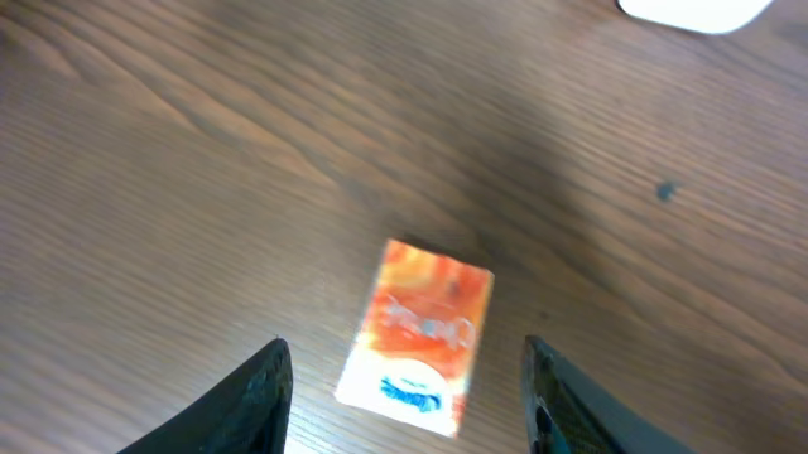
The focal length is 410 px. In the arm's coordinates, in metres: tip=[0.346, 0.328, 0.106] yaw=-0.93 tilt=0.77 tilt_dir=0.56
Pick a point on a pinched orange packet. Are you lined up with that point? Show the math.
Pinched orange packet: pixel (405, 380)
Where the gripper would land if lowered straight down: (384, 373)
Offset right in the picture ≈ 0.009 m
Offset up in the picture ≈ -0.003 m
Picture right, in the arm's axes = (cos(yaw), sin(yaw)) = (cos(-0.93), sin(-0.93)) = (0.598, -0.802)
Picture up, in the arm's axes = (-sin(yaw), cos(yaw)) = (0.802, 0.598)
Move = offset right × picture right + offset up × picture up = 0.009 × (0.598, -0.802) + (-0.003) × (0.802, 0.598) = (0.003, -0.009) m
New position = tip + move = (0.346, 0.328) + (0.003, -0.009) = (0.349, 0.319) m
Distance to move = √(0.003² + (-0.009)²) = 0.009 m
Lined up (within 0.02 m)? 0.009 < 0.02, so yes
